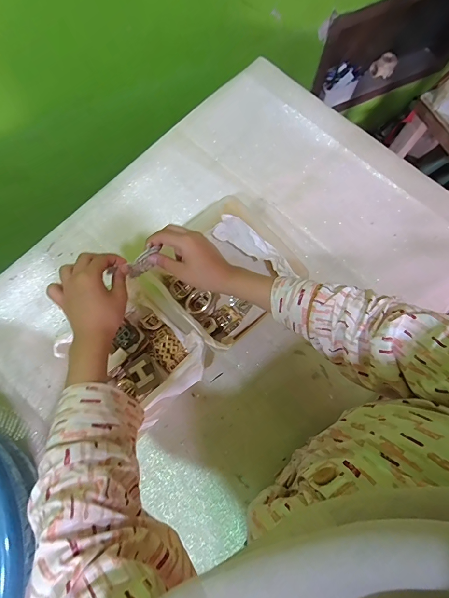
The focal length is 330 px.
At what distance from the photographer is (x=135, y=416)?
1.182 ft

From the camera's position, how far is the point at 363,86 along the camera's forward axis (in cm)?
125.4

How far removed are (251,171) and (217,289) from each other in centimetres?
32.0

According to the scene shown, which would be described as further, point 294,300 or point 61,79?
point 61,79

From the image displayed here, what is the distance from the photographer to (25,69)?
2.296 feet

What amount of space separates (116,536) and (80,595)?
0.042m

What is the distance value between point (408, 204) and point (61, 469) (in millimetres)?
668

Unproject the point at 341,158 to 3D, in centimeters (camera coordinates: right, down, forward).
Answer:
(22.2, -26.7, 62.0)

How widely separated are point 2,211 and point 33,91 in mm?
407

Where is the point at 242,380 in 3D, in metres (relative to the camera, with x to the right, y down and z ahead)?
(0.029, 0.132, 0.527)

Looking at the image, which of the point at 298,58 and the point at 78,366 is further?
the point at 298,58

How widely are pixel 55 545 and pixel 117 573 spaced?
51 millimetres

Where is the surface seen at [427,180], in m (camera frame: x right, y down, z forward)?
(0.384, -0.225, 0.616)

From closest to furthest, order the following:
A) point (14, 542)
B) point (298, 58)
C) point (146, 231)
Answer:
point (14, 542), point (146, 231), point (298, 58)

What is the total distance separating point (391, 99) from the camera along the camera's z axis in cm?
143.1

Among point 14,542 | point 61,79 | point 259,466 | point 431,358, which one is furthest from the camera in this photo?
point 61,79

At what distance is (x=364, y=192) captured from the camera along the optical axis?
0.604 meters

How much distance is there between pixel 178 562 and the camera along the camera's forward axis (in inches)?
10.86

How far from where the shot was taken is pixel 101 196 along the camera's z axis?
0.606 metres

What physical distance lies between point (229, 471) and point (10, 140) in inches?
35.66

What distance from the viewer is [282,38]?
90.3 centimetres

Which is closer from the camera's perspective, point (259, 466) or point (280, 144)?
point (259, 466)

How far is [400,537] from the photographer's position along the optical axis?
0.144 metres
